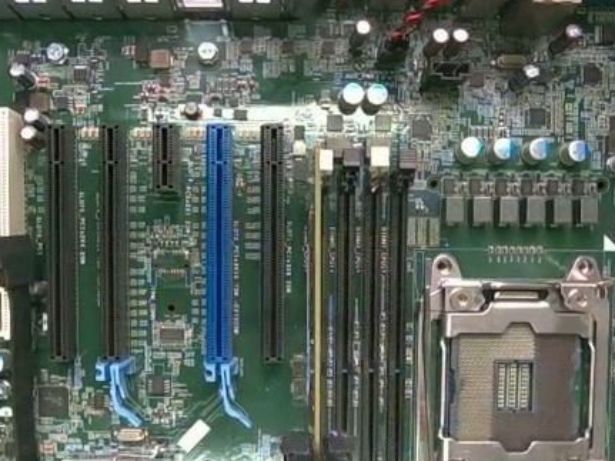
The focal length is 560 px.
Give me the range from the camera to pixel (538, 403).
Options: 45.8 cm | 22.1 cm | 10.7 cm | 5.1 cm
22.1 cm

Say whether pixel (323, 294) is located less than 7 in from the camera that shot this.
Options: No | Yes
No

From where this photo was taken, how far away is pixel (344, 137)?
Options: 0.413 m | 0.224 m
0.224 m

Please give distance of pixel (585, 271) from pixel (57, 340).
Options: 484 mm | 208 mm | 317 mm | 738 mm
208 mm

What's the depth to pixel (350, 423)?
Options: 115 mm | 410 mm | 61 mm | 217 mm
217 mm

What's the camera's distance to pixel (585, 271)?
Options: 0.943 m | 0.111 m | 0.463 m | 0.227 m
0.227 m

